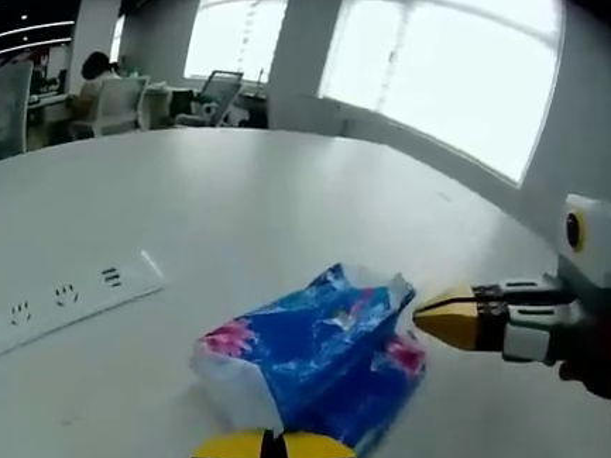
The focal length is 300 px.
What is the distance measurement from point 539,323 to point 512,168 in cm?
187.8

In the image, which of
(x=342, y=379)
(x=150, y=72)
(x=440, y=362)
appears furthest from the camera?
(x=150, y=72)

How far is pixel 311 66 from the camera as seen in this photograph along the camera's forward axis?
224.8 cm

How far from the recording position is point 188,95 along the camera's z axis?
2.312m

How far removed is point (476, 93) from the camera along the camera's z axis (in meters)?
1.576

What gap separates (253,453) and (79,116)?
2.740 meters

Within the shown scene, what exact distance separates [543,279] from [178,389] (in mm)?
267

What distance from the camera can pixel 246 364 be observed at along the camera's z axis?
0.104 metres

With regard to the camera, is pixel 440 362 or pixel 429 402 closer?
pixel 429 402

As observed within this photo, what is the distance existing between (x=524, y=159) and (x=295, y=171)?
168.0cm

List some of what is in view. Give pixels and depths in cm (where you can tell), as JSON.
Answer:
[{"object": "white table", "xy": [273, 199], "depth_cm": 39.9}, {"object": "white power strip", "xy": [20, 319]}, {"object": "blue tissue pack", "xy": [315, 355], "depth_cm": 11.3}]

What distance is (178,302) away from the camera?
0.683ft

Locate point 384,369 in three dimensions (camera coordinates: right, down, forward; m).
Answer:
(0.041, 0.070, 0.136)

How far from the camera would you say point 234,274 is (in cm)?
25.1

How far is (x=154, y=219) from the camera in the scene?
30.4 centimetres

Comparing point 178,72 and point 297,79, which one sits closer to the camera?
point 297,79

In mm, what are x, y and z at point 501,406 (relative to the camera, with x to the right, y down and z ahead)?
(170, 137, 178)

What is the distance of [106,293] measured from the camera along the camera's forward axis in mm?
196
